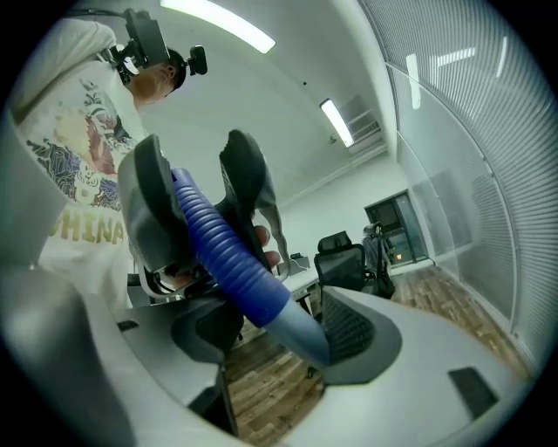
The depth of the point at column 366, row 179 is 297.6 centimeters.
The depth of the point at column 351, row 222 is 327.6 centimeters.
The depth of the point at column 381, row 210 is 292.3 centimeters.
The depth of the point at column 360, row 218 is 312.9 centimeters.
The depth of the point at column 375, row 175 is 282.3 centimeters.
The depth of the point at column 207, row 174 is 304.6 centimeters.
